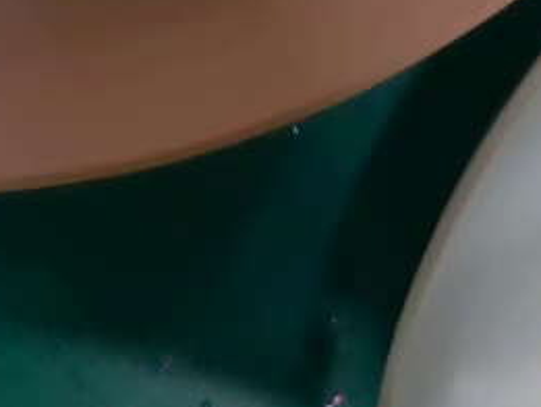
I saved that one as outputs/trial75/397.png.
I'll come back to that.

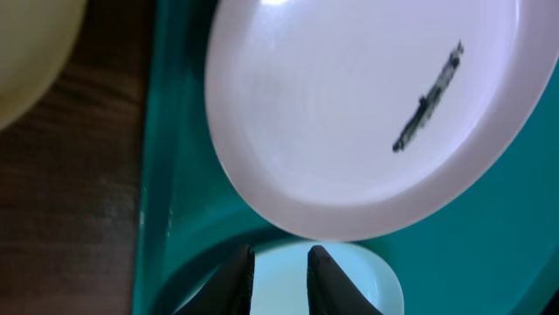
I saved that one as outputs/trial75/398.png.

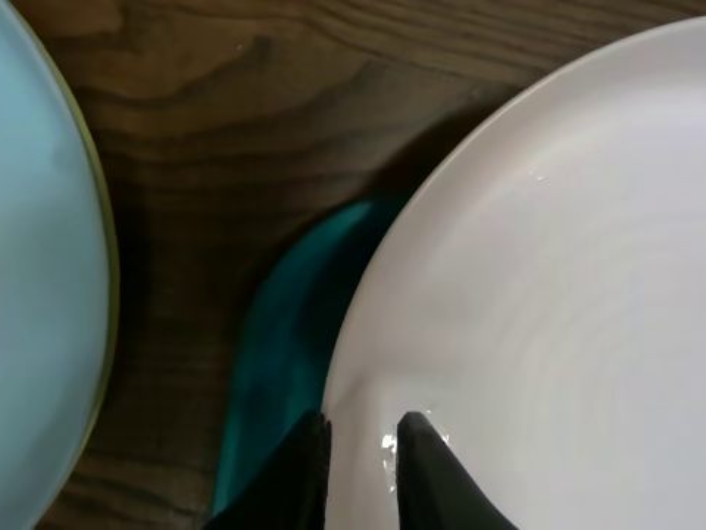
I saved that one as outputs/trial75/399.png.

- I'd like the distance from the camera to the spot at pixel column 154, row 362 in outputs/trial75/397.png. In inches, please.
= 3.9
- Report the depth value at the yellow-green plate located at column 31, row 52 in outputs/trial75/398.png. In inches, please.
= 4.5
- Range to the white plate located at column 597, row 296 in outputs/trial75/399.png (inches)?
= 4.7
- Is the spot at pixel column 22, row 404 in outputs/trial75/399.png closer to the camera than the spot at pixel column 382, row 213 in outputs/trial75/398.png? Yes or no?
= Yes.
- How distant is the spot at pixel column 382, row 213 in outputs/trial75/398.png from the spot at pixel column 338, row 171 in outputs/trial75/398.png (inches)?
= 1.8
